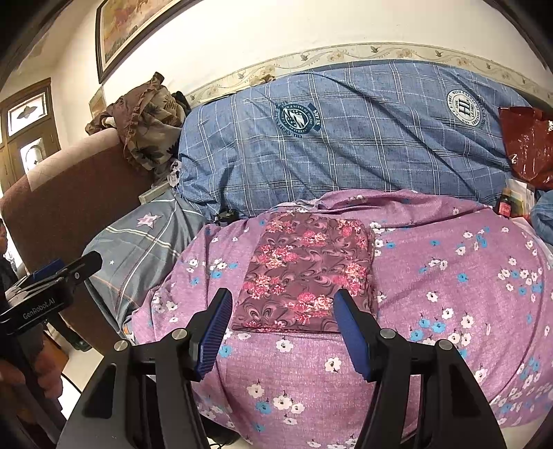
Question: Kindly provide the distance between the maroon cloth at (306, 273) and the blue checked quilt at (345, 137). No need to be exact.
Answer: 407mm

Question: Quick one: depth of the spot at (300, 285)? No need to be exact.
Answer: 327mm

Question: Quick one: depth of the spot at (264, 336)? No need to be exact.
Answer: 301mm

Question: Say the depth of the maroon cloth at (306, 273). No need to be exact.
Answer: 347mm

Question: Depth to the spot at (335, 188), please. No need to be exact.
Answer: 573mm

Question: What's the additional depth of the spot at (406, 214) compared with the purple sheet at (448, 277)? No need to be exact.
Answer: 150mm

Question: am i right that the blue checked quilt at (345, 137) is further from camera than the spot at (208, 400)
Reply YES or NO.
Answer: YES

